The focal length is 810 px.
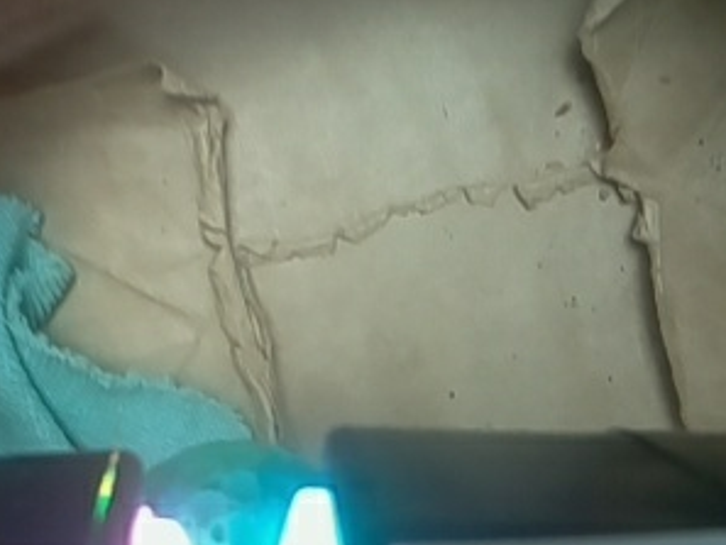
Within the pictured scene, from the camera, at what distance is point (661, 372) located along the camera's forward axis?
0.719 ft

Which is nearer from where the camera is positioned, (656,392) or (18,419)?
(18,419)

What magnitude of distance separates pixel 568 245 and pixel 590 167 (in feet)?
0.068

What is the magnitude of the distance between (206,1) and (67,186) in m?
0.062

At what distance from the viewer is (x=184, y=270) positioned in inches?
8.19

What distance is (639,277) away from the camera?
0.718ft

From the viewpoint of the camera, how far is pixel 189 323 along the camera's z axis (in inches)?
8.20

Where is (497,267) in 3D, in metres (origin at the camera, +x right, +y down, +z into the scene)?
(0.034, -0.001, 0.216)

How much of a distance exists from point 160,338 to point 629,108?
0.133 meters

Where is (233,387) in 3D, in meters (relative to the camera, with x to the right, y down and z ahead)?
(-0.033, 0.030, 0.208)

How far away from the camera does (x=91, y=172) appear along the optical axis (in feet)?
0.672

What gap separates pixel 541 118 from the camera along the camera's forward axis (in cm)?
21.7

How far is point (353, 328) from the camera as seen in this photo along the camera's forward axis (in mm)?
213

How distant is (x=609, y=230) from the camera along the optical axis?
8.59 inches

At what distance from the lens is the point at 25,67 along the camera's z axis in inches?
7.88

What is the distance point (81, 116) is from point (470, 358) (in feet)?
0.391

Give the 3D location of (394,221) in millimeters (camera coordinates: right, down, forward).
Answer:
(9, -13, 214)

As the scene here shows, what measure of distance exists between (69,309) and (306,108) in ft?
0.270

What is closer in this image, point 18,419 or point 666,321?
point 18,419

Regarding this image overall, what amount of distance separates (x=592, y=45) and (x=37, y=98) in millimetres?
142
